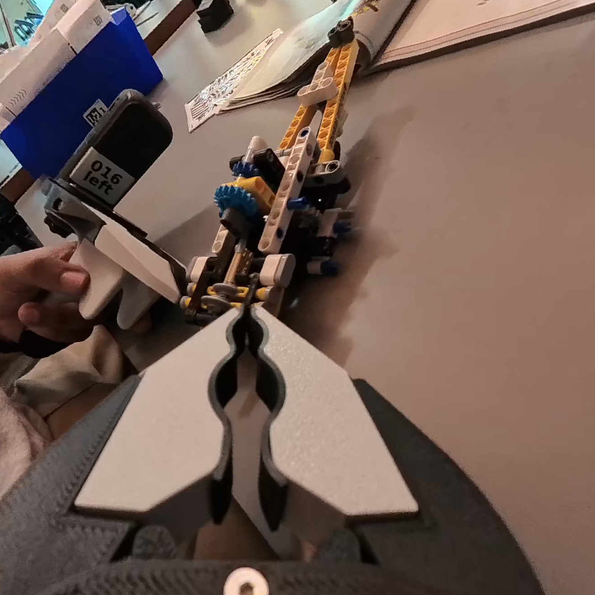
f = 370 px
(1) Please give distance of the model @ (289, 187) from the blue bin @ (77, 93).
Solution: Estimated: 59.7 cm.
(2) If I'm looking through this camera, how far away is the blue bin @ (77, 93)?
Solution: About 58.3 cm from the camera.
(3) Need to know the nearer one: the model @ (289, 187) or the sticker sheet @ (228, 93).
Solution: That's the model.
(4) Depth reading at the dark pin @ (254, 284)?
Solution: The dark pin @ (254, 284) sits about 16.4 cm away.
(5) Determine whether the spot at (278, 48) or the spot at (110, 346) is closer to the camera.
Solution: The spot at (110, 346) is in front.
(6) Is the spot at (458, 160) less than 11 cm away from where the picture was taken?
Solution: no
